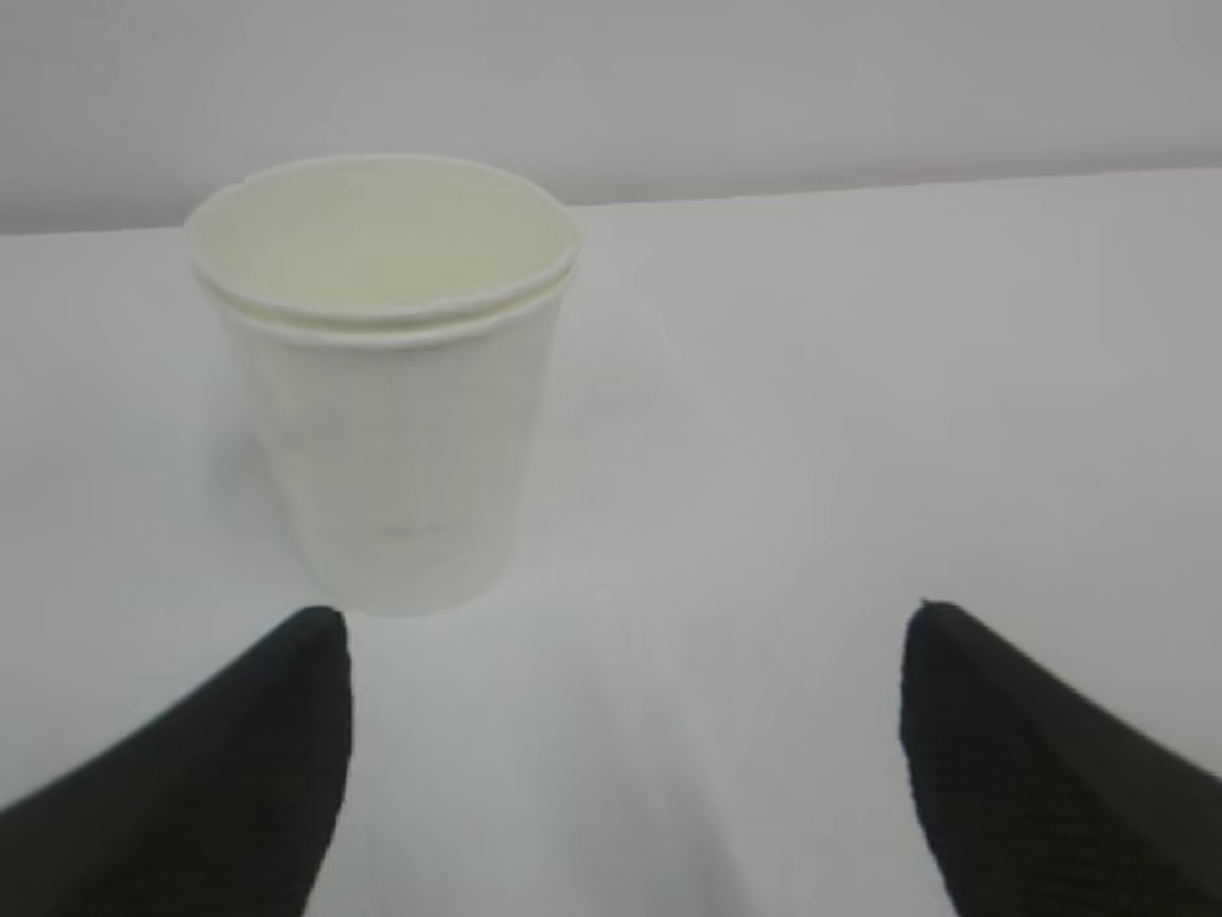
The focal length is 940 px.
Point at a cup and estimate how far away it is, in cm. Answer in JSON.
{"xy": [392, 383], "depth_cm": 18.0}
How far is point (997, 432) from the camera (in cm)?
30.6
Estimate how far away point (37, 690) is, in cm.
20.0
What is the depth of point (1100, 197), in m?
0.477
